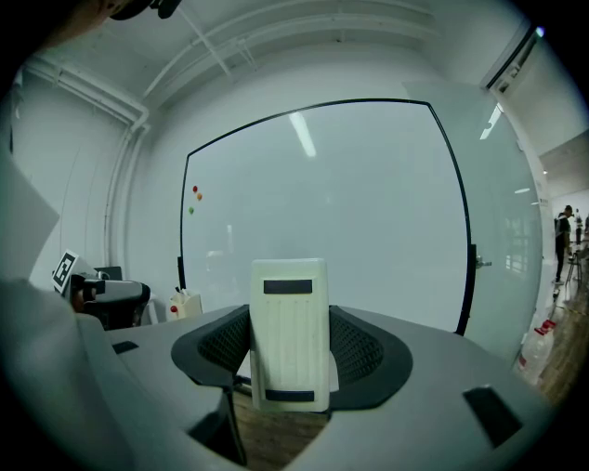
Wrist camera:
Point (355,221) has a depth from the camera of 15.2 inches.
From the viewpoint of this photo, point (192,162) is 23.6 inches away.
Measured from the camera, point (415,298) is 12.7 inches away.
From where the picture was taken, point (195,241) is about 22.2 inches away.
